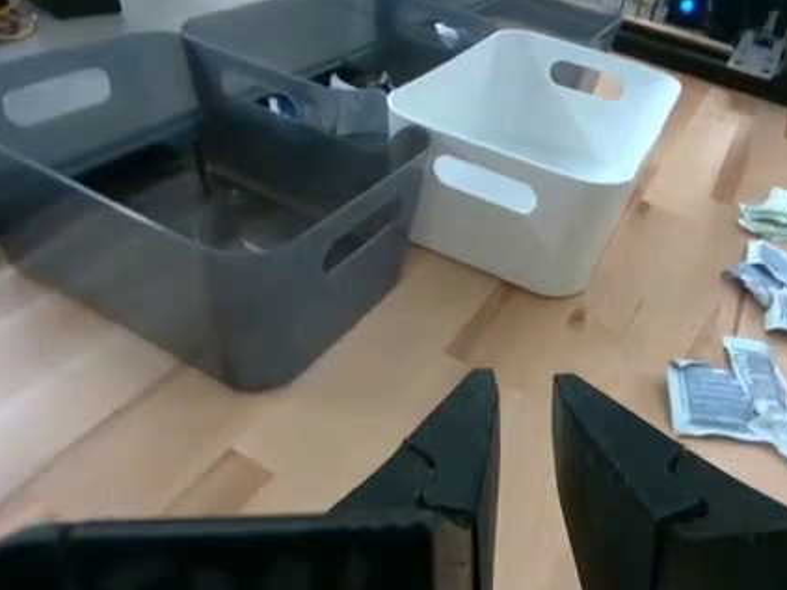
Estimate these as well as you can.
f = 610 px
Prompt: From the tips of the fingers, how far forward along the approach axis is the grey bin at [155, 194]?
Response: 10.8 in

Prompt: How far must the arm move sideways so the gripper is aligned with the grey bin at [155, 194]?
Response: 8.3 in left

